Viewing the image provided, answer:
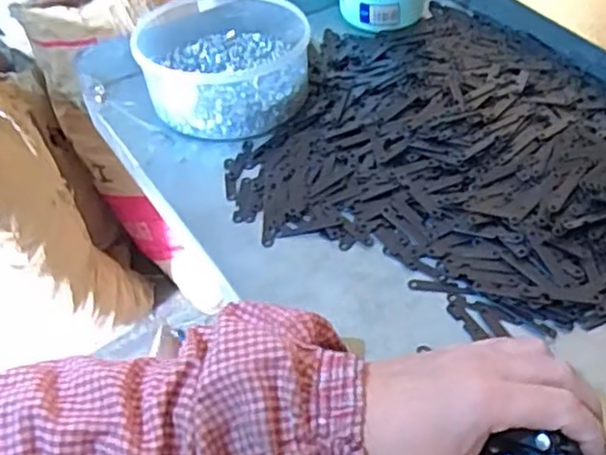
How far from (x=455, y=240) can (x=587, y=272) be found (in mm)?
93

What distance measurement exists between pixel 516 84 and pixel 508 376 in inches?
13.09

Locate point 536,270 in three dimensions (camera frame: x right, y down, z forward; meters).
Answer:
(0.159, 0.029, 0.452)

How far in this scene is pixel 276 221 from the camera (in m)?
0.52

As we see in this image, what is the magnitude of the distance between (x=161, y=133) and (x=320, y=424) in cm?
34.6

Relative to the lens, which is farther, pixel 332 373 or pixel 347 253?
pixel 347 253

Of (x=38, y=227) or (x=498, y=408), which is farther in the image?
(x=38, y=227)

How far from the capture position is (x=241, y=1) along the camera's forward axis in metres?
0.66

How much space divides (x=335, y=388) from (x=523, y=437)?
0.10 meters

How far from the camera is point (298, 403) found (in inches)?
13.55

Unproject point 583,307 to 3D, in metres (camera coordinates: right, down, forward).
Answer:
(0.184, 0.052, 0.432)

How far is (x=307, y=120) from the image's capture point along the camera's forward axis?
606 mm

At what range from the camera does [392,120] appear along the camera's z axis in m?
0.58

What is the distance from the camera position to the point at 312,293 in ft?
1.55

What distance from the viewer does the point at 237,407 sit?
1.146ft

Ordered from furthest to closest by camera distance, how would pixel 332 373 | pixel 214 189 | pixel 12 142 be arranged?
1. pixel 12 142
2. pixel 214 189
3. pixel 332 373

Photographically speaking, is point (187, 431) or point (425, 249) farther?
point (425, 249)

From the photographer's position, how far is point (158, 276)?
5.142ft

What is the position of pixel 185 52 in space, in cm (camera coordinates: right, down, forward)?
(-10.5, -16.1, 64.6)

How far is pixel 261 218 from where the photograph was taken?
20.63 inches

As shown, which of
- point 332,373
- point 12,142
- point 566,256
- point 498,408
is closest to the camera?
point 498,408

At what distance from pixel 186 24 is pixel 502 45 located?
1.006 ft

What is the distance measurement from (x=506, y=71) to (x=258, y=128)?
9.07 inches
